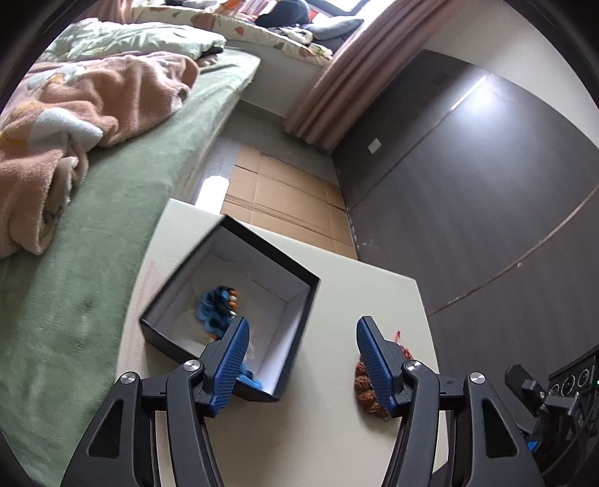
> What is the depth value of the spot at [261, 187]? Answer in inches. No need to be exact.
40 in
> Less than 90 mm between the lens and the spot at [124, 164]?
no
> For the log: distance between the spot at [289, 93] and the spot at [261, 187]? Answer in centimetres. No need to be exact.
84 cm
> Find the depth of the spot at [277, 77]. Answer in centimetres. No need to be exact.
116 cm
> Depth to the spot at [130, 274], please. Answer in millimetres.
167 mm
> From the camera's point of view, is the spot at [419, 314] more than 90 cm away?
no
